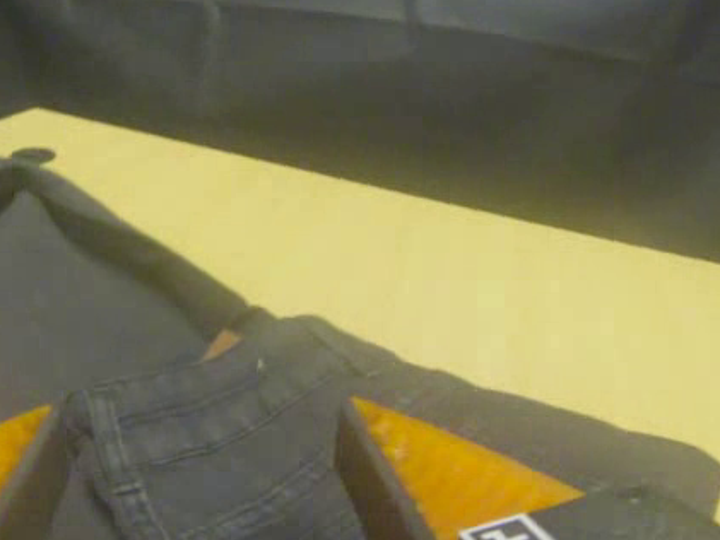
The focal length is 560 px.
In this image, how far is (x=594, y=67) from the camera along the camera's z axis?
24.59 inches

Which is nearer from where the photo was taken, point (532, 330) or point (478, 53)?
point (532, 330)

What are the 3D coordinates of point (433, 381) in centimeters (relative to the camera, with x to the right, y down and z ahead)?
(4.6, 7.6, 31.8)

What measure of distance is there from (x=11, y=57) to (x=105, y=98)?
1.068 ft

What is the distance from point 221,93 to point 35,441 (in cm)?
80.1

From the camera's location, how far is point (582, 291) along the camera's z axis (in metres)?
0.475

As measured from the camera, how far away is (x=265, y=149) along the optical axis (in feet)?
2.712

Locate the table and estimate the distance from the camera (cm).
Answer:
(563, 294), 46.7 cm

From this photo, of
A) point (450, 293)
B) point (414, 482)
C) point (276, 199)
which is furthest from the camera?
point (276, 199)

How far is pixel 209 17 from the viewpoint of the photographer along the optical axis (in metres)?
0.754

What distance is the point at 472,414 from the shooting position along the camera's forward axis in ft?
0.969

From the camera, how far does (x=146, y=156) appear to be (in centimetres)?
61.8

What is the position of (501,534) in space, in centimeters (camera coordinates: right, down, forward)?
(2.9, 5.4, 8.5)

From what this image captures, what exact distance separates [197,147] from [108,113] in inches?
14.77

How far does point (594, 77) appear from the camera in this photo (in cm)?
63.2

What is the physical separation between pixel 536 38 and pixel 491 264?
36.4cm

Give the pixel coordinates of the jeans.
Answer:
(2,306)

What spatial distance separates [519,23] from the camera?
2.050 ft

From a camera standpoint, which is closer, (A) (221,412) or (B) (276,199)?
(A) (221,412)
